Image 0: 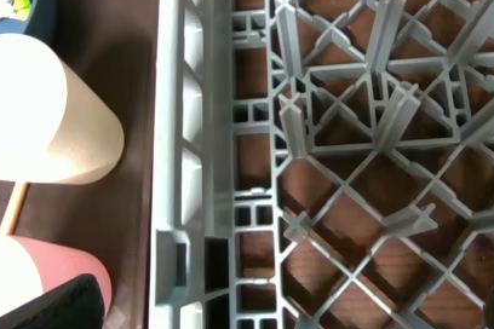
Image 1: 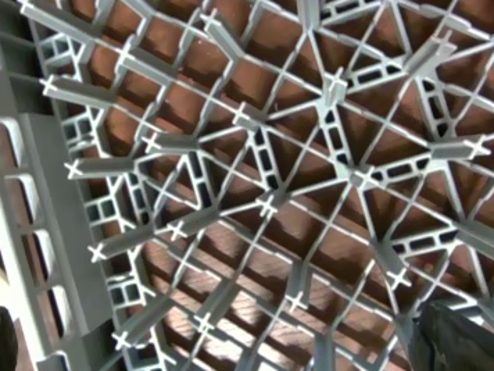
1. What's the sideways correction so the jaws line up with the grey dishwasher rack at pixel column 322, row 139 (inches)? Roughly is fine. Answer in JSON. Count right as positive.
{"right_in": 3}
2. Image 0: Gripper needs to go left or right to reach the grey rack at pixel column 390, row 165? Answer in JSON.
{"result": "right"}
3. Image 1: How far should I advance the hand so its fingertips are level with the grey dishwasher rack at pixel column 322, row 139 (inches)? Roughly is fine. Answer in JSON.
{"result_in": 9}
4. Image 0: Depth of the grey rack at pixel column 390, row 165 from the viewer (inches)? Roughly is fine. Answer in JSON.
{"result_in": 10}
